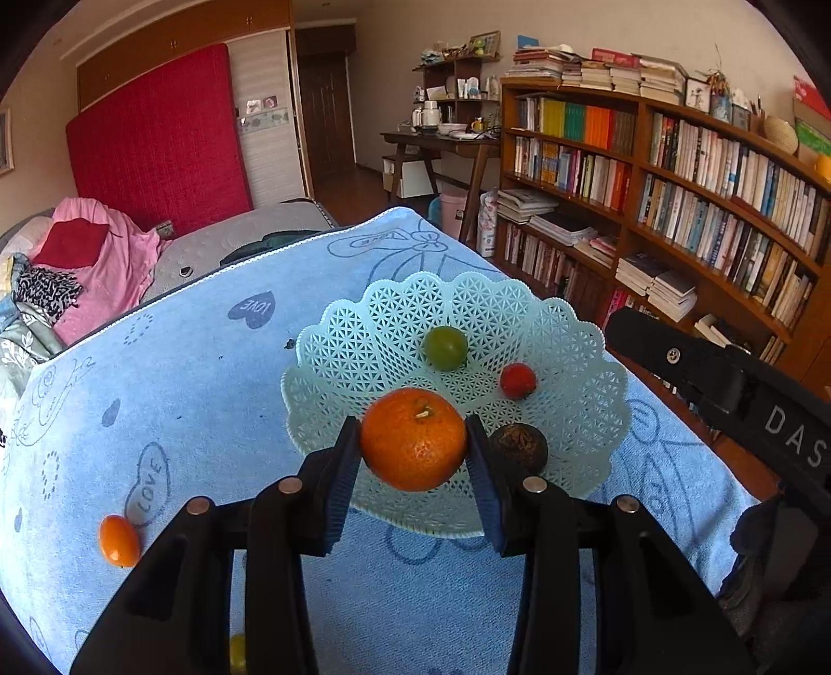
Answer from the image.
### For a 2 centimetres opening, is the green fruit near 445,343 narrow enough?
No.

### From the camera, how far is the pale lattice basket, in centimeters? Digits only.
24.7

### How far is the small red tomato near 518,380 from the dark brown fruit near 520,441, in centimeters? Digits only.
6.0

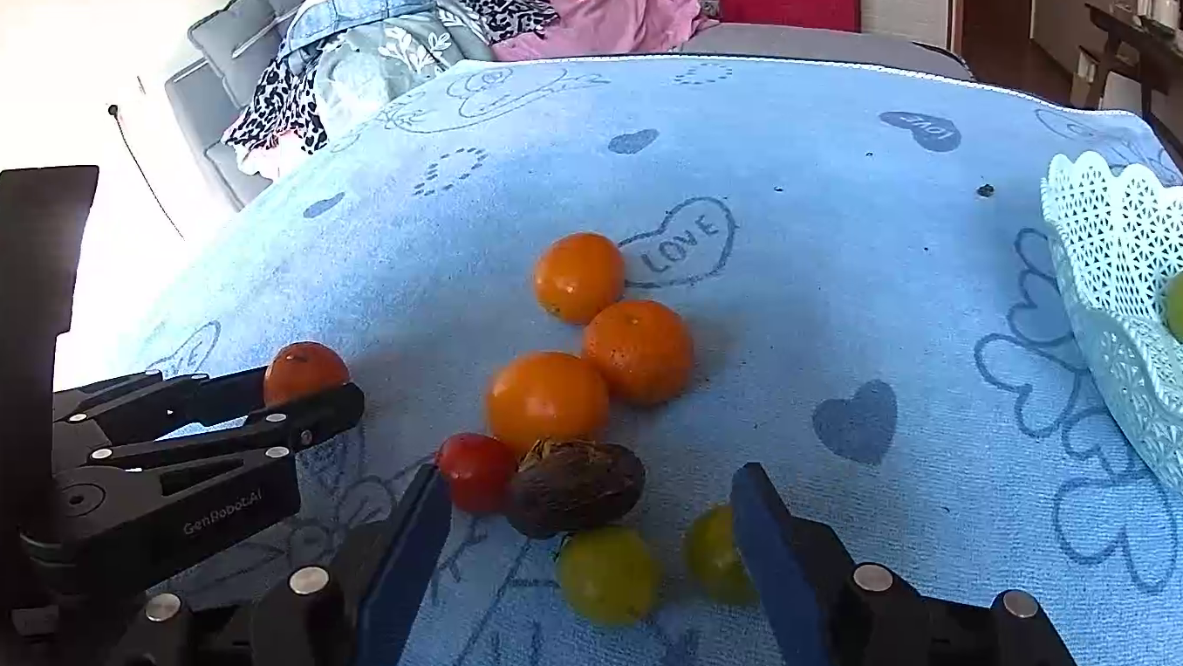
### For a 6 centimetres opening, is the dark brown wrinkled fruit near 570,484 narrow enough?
Yes.

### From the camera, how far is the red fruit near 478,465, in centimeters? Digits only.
16.0

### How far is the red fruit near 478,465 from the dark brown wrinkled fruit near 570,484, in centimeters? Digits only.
3.6

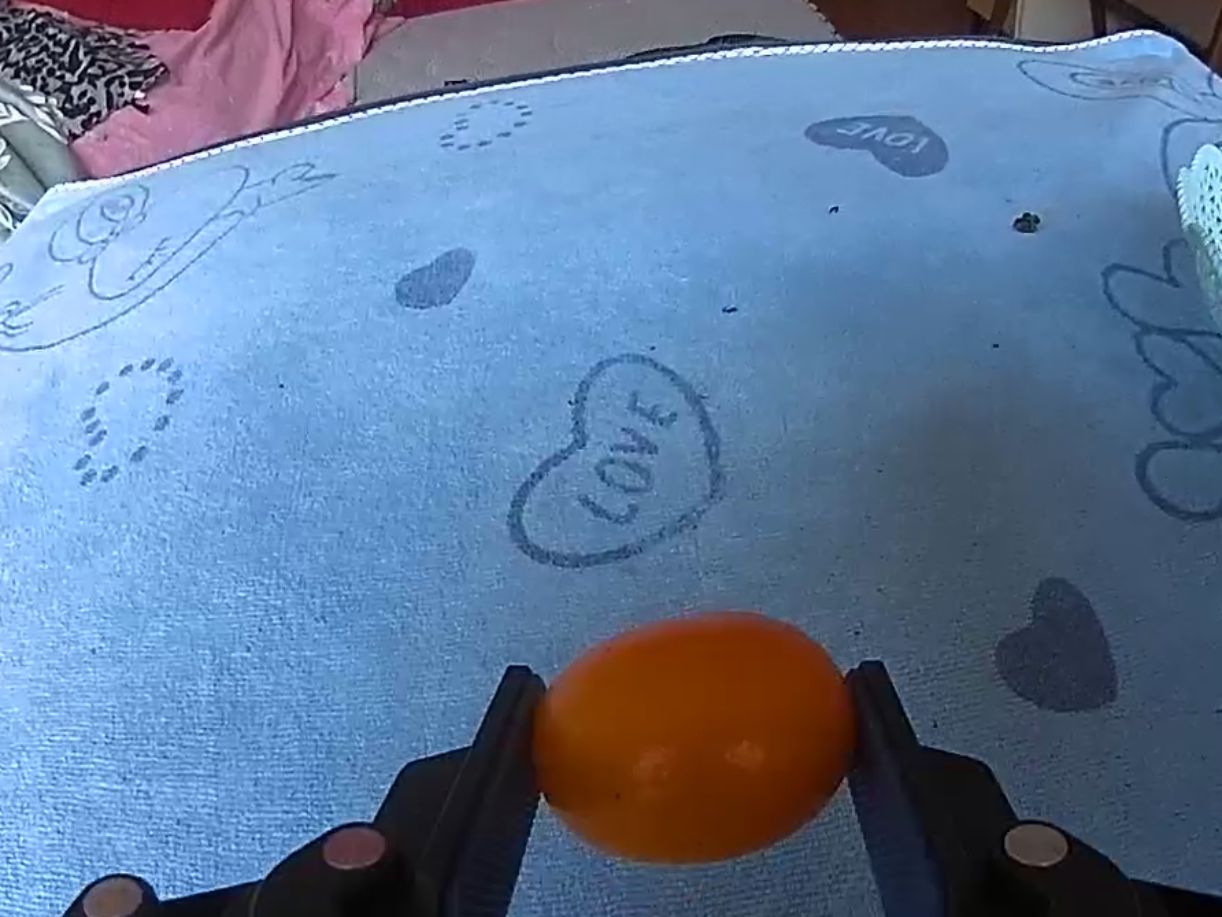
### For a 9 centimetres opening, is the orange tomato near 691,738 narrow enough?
Yes.

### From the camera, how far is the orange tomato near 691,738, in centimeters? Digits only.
10.0

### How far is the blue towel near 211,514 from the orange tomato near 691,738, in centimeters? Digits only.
19.2

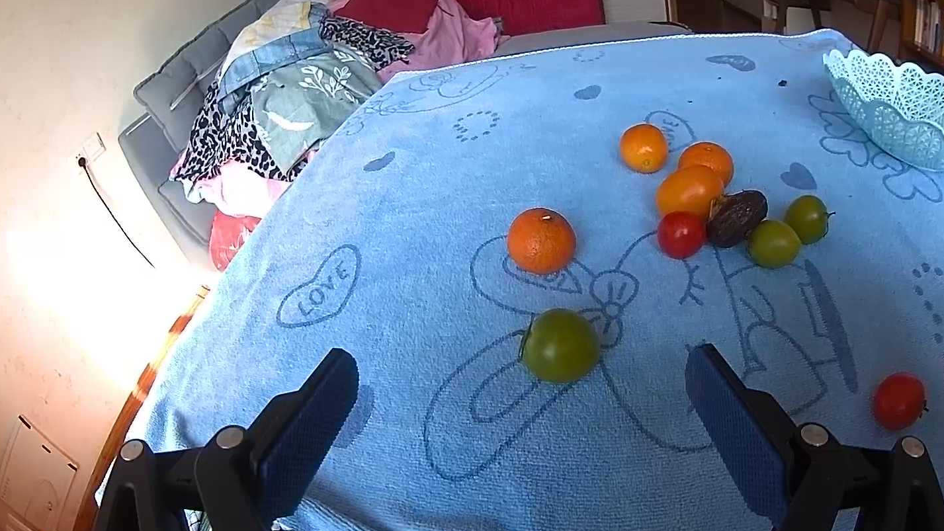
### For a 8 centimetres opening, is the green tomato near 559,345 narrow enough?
Yes.

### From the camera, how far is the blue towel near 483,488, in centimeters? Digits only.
14.6

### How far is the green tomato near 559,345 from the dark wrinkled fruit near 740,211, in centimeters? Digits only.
12.5

